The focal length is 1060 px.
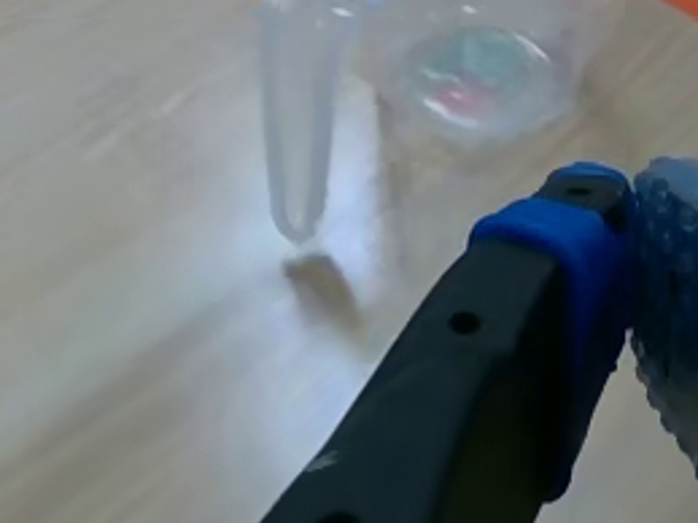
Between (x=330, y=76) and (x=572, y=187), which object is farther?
(x=330, y=76)

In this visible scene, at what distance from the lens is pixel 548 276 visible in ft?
0.33

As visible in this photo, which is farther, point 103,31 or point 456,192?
point 103,31

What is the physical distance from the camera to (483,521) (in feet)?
0.28

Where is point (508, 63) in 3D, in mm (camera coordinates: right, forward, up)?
(50, 328, 62)

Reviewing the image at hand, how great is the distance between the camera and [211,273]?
33.7cm

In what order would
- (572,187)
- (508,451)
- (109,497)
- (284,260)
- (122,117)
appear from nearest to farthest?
(508,451) < (572,187) < (109,497) < (284,260) < (122,117)

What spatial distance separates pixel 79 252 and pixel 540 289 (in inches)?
10.54

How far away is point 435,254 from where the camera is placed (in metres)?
0.33

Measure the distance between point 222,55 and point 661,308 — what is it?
0.30 m

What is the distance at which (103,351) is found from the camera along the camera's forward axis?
1.062 ft

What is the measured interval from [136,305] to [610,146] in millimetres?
159

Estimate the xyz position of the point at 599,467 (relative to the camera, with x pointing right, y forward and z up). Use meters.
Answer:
(0.067, 0.281, -0.055)

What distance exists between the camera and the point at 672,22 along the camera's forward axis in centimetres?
38.5

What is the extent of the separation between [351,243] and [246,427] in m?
0.07

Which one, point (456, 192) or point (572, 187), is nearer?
point (572, 187)

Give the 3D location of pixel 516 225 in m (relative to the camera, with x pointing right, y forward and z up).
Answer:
(0.017, 0.109, 0.004)

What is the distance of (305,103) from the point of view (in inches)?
11.91

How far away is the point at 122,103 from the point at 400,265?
0.12m

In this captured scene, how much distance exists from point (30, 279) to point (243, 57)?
0.363 feet

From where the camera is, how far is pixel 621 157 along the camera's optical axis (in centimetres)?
34.7

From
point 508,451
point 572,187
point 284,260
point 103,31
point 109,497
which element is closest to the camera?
point 508,451

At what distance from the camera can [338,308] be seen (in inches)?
12.72
